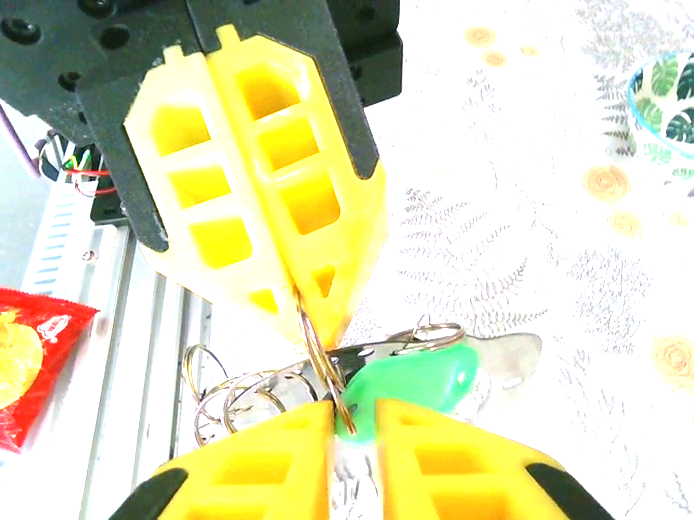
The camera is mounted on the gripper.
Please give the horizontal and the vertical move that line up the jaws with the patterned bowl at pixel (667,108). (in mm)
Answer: You point straight at the patterned bowl at pixel (667,108) after moving 271 mm to the right and 38 mm up.
